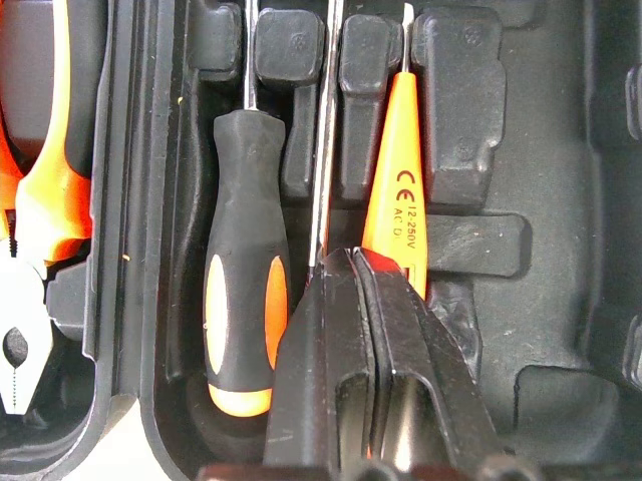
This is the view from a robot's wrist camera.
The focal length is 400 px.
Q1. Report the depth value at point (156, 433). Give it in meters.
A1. Roughly 0.095 m.

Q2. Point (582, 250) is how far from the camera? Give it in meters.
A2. Roughly 0.110 m.

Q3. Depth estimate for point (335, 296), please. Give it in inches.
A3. Roughly 3.0 in.

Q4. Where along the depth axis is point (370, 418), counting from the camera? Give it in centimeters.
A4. Roughly 6.2 cm.

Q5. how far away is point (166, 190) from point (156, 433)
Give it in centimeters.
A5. Roughly 5.9 cm.

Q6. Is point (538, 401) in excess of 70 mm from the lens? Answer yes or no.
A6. Yes.

